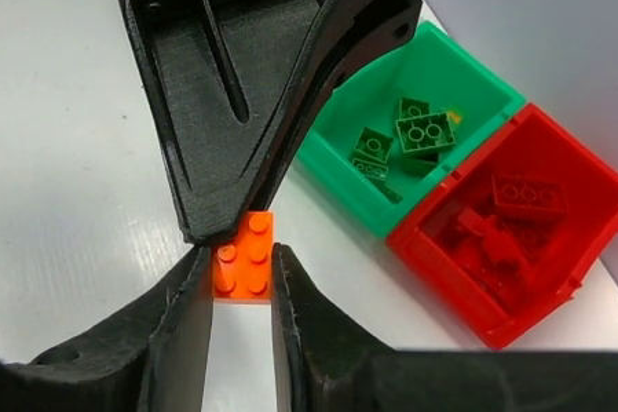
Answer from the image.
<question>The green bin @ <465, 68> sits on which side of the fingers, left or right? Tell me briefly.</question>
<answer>The green bin @ <465, 68>? right.</answer>
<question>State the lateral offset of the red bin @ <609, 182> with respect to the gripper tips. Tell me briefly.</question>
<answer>Just about 29.5 centimeters to the right.</answer>
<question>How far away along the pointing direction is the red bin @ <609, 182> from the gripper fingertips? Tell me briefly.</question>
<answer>Something like 21.2 centimeters.</answer>
